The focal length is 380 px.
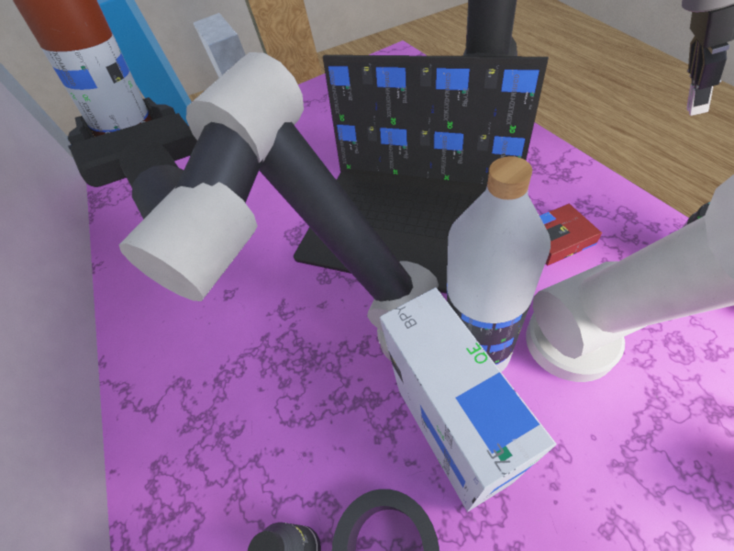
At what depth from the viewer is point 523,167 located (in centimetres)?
27.8

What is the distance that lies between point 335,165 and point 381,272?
1.568 feet

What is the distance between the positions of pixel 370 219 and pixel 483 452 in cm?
48.2

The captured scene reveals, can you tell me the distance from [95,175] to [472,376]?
37.0 cm

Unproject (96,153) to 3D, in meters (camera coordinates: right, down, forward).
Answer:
(-0.243, -0.109, 0.341)

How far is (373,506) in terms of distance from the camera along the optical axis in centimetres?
39.7

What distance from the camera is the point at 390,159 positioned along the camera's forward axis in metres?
0.718

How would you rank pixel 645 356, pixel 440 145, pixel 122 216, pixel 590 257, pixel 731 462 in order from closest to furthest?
pixel 731 462
pixel 645 356
pixel 590 257
pixel 440 145
pixel 122 216

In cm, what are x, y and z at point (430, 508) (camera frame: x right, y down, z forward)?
(7.2, 26.3, 42.9)

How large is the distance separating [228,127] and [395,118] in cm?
43.5

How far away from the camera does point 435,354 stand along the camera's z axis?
12.39 inches

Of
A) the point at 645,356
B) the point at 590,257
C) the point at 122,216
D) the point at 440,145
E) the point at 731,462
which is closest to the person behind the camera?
the point at 731,462

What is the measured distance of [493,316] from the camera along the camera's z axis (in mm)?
369

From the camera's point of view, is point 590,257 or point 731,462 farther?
point 590,257

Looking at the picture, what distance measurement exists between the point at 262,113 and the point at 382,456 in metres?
0.403

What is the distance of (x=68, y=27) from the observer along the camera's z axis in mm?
319

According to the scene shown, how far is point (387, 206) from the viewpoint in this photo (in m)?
0.701

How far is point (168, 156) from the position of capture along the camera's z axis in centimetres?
33.8

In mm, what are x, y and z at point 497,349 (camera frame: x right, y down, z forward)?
(149, 84, 431)

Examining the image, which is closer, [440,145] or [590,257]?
[590,257]

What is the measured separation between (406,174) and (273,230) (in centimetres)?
27.8

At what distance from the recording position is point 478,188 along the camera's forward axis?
69.0cm

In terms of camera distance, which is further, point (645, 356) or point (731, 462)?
point (645, 356)
